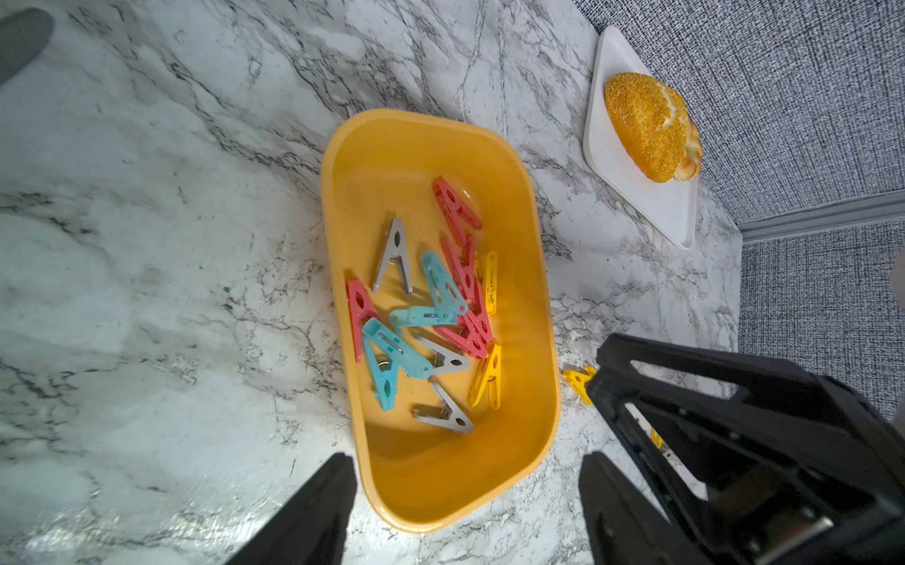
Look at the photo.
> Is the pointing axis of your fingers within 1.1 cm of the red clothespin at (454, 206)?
No
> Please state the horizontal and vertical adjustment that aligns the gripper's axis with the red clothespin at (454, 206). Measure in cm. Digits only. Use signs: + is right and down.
[-0.5, -2.2]
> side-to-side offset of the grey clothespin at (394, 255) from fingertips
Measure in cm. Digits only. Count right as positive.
-5.1
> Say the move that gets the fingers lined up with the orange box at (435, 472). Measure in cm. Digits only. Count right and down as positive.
[-1.9, +13.4]
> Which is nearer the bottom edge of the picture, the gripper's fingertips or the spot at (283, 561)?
The spot at (283, 561)
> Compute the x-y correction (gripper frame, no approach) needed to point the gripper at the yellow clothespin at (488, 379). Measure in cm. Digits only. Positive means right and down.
[+2.6, +11.5]
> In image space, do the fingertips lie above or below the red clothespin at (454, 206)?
Below
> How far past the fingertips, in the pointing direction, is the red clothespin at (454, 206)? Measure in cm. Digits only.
21.2
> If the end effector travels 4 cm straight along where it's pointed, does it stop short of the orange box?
Yes
